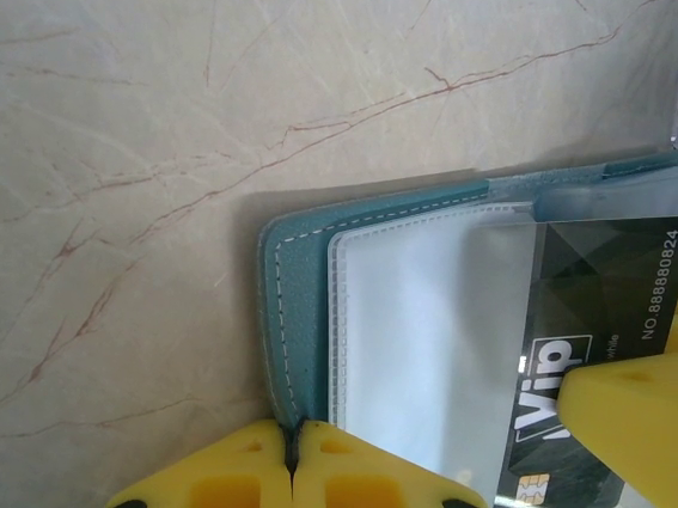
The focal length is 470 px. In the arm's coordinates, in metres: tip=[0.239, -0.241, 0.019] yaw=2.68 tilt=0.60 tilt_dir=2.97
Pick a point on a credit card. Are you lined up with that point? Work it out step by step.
Credit card: pixel (598, 297)
Going straight down, the gripper lands at: (282, 439)
Offset right in the picture ≈ 0.071 m
Offset up in the picture ≈ 0.023 m
Picture right, in the arm's axes = (cos(yaw), sin(yaw)) = (cos(2.68), sin(2.68)) = (-0.895, 0.445)
Picture up, in the arm's axes = (-sin(yaw), cos(yaw)) = (-0.445, -0.895)
Move = offset right · picture right + offset up · picture up = 0.071 · (-0.895, 0.445) + 0.023 · (-0.445, -0.895) = (-0.074, 0.011) m
Target = tip + move = (0.239, -0.241) + (-0.074, 0.011) = (0.165, -0.230) m
Distance to move = √((-0.074)² + 0.011²) = 0.075 m
Lined up (within 0.02 m)? 0.075 ≥ 0.02, so no
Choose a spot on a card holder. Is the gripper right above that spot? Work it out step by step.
Card holder: pixel (299, 324)
Going straight down, the gripper lands at: (282, 439)
Offset right in the picture ≈ 0.000 m
Offset up in the picture ≈ 0.027 m
Picture right, in the arm's axes = (cos(yaw), sin(yaw)) = (cos(2.68), sin(2.68)) = (-0.895, 0.445)
Picture up, in the arm's axes = (-sin(yaw), cos(yaw)) = (-0.445, -0.895)
Move = offset right · picture right + offset up · picture up = 0.000 · (-0.895, 0.445) + 0.027 · (-0.445, -0.895) = (-0.012, -0.024) m
Target = tip + move = (0.239, -0.241) + (-0.012, -0.024) = (0.227, -0.265) m
Distance to move = √((-0.012)² + (-0.024)²) = 0.027 m
Lined up (within 0.02 m)? 0.027 ≥ 0.02, so no
